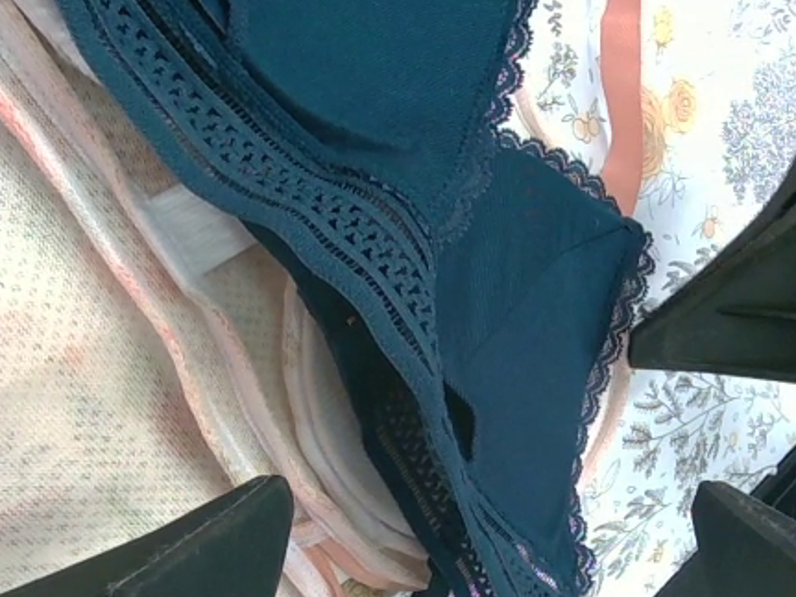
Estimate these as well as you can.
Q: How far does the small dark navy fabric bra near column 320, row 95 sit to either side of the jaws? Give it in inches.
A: left 1.6in
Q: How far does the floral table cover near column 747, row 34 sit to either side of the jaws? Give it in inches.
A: right 5.6in
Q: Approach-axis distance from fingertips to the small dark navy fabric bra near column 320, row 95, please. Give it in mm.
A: about 86mm
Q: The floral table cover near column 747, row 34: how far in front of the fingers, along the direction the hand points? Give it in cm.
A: about 34.6cm
